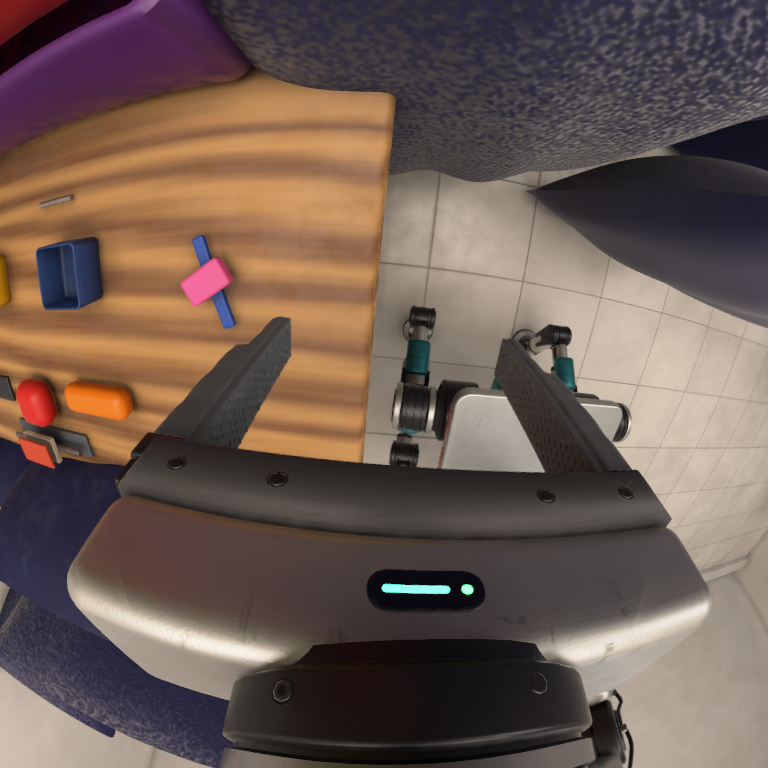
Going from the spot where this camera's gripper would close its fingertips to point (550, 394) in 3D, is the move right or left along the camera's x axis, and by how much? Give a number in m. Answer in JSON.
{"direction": "right", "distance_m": 0.064}

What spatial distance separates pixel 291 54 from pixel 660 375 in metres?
1.66

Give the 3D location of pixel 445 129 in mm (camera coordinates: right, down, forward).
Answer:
(65, -270, 319)

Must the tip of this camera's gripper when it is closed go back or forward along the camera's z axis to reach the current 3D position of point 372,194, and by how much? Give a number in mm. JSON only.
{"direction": "forward", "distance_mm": 87}

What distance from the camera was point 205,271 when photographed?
304mm

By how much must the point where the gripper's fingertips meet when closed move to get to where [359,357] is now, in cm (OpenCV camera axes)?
(-3.2, -0.5, 16.0)

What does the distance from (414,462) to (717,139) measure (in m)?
1.35

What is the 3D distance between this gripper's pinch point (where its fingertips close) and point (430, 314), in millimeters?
760

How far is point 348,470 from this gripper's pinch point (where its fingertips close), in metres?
0.14

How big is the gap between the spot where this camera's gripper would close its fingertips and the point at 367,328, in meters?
0.15

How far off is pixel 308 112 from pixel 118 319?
310mm

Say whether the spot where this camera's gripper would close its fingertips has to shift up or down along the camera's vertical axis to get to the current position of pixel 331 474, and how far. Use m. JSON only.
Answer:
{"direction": "down", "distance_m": 0.041}

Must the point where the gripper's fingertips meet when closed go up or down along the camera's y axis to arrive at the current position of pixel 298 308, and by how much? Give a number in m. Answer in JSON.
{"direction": "up", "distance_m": 0.052}

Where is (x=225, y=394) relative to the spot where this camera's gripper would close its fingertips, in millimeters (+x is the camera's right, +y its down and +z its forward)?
(-62, 25, -87)

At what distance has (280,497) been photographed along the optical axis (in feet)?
0.22

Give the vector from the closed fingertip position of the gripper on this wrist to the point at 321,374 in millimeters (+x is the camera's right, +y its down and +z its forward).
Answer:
(-72, 12, 169)

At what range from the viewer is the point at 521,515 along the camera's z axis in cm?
6.8

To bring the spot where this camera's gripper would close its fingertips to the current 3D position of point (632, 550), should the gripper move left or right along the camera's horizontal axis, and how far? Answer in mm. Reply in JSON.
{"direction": "right", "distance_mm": 44}

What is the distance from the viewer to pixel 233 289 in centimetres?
33.5

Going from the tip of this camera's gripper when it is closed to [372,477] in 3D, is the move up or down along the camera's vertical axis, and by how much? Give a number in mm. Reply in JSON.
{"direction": "down", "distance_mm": 41}
